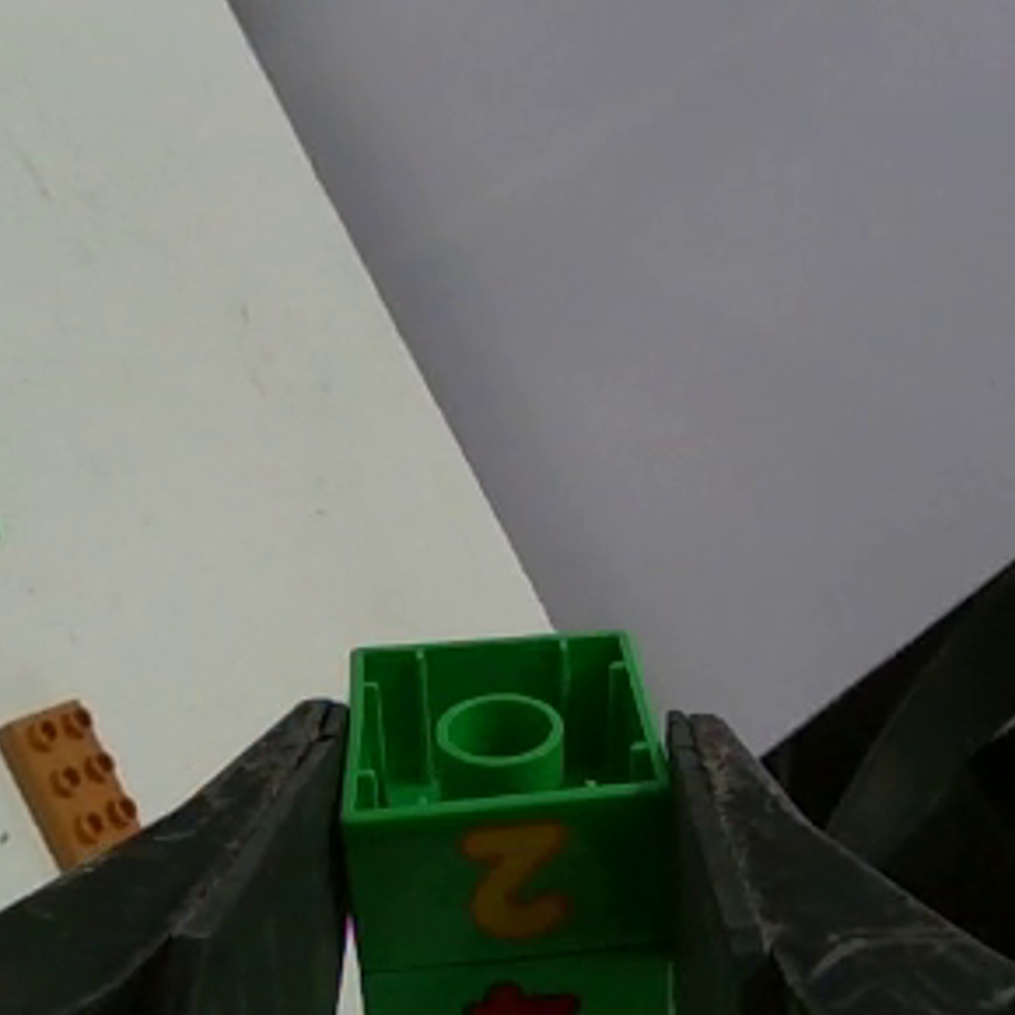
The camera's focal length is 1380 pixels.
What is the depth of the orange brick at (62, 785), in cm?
43.5
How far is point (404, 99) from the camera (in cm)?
87.4
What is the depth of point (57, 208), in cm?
57.6
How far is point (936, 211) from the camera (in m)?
0.787
